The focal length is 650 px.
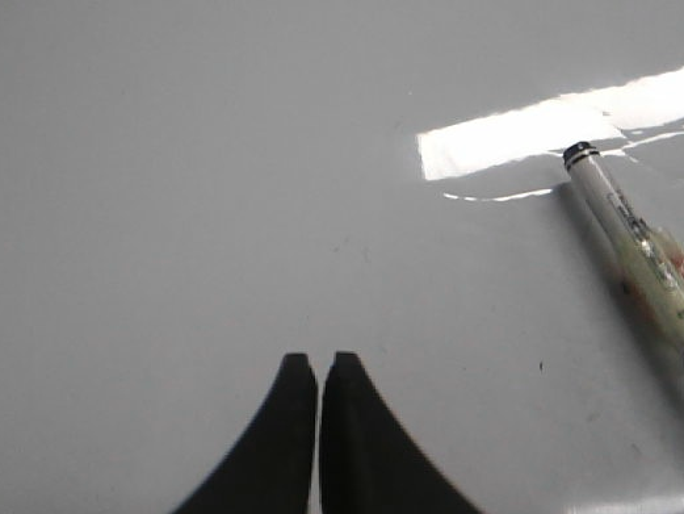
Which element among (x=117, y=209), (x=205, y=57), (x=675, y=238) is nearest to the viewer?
(x=675, y=238)

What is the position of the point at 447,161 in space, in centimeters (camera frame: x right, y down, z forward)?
(5.2, -4.7, 31.9)

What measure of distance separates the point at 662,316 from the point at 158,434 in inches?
8.54

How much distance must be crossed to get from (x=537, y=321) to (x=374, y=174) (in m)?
0.104

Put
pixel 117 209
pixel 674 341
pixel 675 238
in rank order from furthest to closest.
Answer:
pixel 117 209 → pixel 675 238 → pixel 674 341

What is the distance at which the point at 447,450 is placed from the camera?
0.898 ft

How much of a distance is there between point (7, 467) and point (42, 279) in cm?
9.0

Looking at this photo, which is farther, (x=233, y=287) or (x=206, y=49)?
(x=206, y=49)

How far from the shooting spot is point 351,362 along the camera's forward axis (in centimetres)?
10.8

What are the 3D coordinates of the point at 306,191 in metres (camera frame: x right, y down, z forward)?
(-0.018, -0.033, 0.326)

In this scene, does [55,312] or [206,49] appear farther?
[206,49]

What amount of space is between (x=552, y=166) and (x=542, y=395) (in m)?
0.106

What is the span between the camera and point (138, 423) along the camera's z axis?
0.979ft

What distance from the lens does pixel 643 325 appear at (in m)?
0.277

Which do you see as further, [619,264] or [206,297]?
[206,297]

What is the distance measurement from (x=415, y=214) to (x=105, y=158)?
0.175 metres

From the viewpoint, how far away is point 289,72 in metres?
0.354

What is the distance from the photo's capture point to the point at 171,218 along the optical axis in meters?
0.332

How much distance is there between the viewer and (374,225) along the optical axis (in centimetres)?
31.3

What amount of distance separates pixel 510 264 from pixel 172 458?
0.173 metres

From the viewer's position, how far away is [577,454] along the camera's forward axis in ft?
0.871

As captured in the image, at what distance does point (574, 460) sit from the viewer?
0.265 meters

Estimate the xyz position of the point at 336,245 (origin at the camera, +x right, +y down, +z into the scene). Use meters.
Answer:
(-0.003, -0.006, 0.313)
